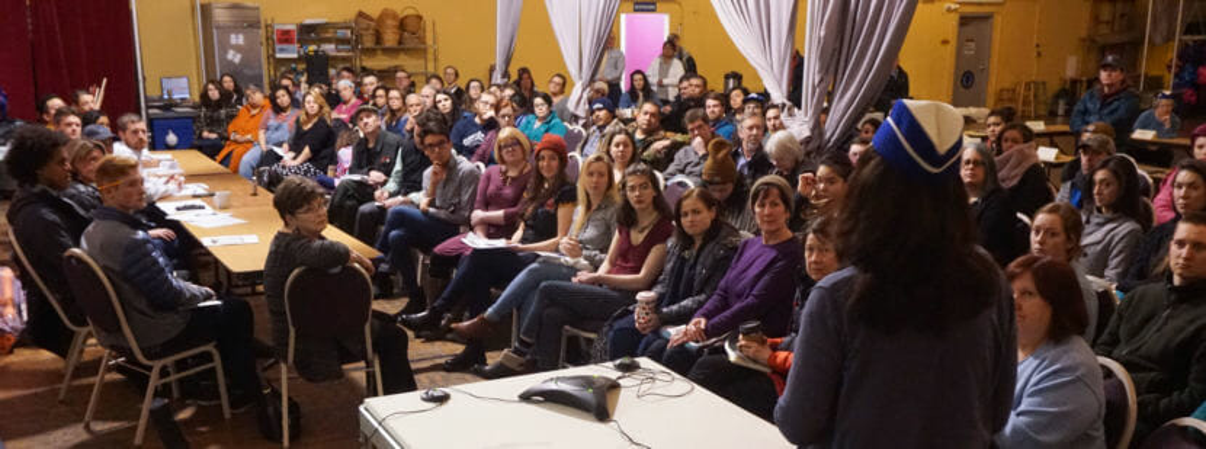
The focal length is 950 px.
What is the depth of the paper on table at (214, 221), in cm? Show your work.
Opposite edges: (181, 219), (246, 221)
Real size ≈ 35.1 cm
Size in the image = √((246 - 181)² + (221 - 219)²) = 65 px
Depth = focal length · real size / size in the image = 950 · 35.1 / 65 = 513.0 cm
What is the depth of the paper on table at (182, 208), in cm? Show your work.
Opposite edges: (162, 210), (211, 206)
Real size ≈ 29.0 cm
Size in the image = √((211 - 162)² + (210 - 206)²) = 49 px
Depth = focal length · real size / size in the image = 950 · 29.0 / 49 = 562.2 cm
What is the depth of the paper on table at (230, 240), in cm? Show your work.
Opposite edges: (201, 242), (259, 238)
Real size ≈ 28.2 cm
Size in the image = √((259 - 201)² + (242 - 238)²) = 58 px
Depth = focal length · real size / size in the image = 950 · 28.2 / 58 = 461.9 cm
